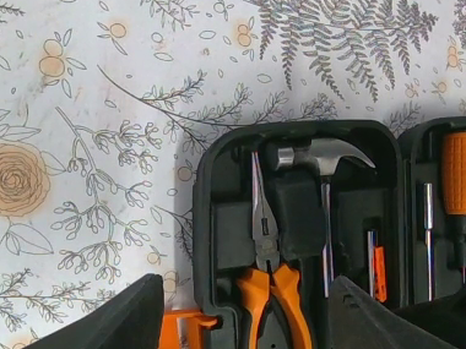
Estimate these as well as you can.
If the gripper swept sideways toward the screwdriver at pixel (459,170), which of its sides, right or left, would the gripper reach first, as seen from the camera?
Left.
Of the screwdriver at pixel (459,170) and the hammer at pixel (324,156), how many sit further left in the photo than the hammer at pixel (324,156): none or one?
None.
